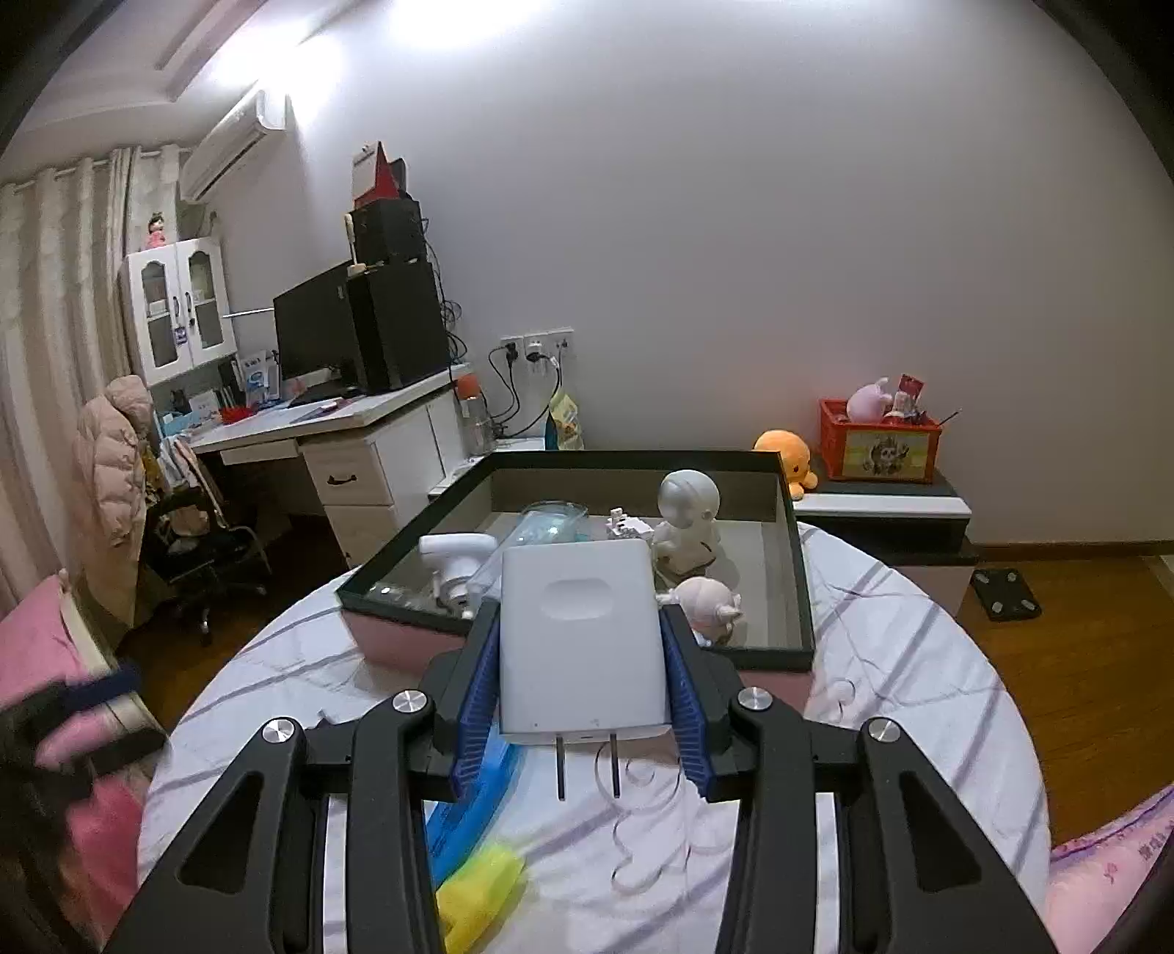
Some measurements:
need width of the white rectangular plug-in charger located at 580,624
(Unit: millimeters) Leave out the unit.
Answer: 37
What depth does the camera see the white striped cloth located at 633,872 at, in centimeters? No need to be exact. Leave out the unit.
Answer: 14
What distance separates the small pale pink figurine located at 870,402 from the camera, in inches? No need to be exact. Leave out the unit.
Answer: 38
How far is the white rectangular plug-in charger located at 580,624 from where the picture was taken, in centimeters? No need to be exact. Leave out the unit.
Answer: 10
